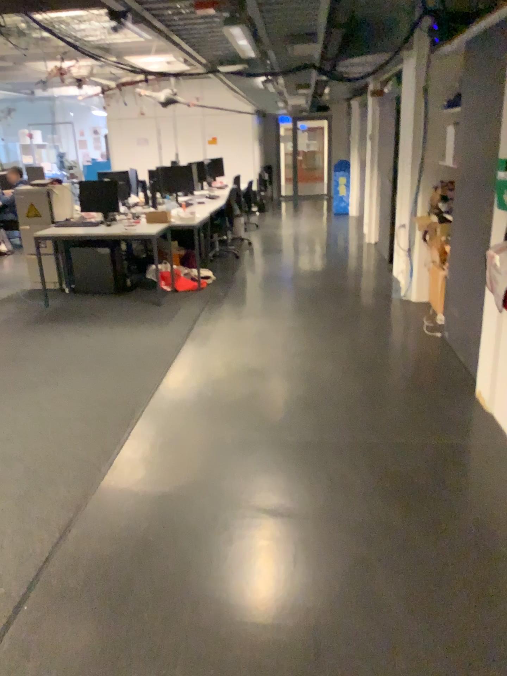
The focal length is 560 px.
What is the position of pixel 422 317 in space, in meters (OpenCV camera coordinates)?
(1.47, -0.12, 4.83)

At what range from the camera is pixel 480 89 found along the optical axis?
10.5 feet

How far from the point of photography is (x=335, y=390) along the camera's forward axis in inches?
136

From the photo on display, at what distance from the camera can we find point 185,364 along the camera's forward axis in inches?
156

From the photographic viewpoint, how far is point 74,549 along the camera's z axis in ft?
7.13

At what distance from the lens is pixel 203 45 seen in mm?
4137

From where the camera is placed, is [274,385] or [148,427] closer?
[148,427]

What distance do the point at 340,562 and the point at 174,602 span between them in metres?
0.61

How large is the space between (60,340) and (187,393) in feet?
5.14

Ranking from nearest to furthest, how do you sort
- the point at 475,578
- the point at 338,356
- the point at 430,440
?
the point at 475,578
the point at 430,440
the point at 338,356

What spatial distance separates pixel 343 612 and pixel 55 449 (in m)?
1.73

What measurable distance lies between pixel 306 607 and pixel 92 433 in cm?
164

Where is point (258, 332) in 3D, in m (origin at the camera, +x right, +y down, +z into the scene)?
(0.05, 0.02, 4.52)

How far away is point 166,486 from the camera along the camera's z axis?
257cm

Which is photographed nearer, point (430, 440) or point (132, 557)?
point (132, 557)

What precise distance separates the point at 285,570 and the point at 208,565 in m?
0.28

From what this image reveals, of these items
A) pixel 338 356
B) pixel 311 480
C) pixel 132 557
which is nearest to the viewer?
pixel 132 557

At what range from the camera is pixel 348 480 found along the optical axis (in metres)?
2.55

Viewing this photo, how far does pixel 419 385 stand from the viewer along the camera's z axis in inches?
137

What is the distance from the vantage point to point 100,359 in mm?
4121

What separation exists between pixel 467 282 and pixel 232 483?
6.85ft

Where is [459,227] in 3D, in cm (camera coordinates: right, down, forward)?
(133, -66, 359)
